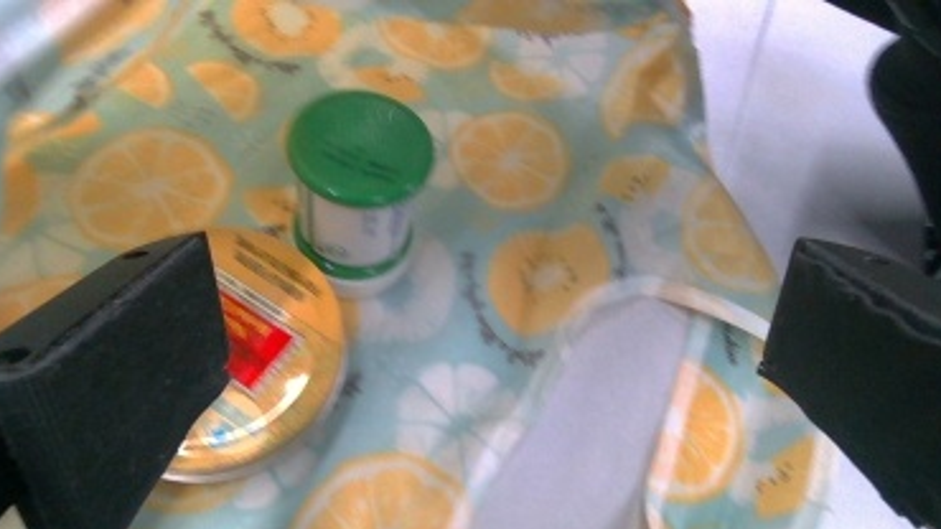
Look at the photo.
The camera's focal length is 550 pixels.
Jaw opening for the green cap? Answer in a sentence.
The real-world width of the green cap is close to 1.5 inches.
How far does the camera sit from the green cap? Answer in a sentence.
From the viewpoint of this photo, the green cap is 5.8 inches away.
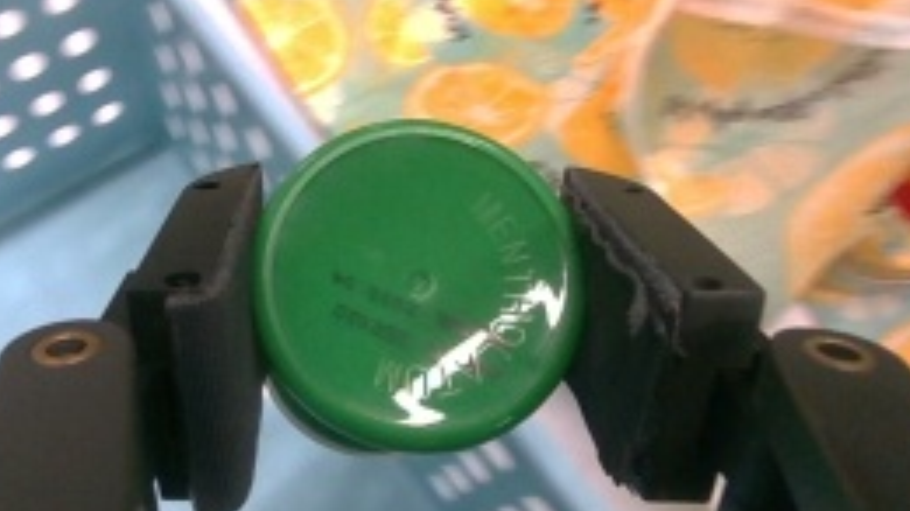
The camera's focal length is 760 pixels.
Jaw opening for the round green tin? Answer in a sentence.
The real-world width of the round green tin is close to 1.4 inches.
How far does the camera sit from the round green tin? Answer in a sentence.
From the viewpoint of this photo, the round green tin is 3.2 inches away.
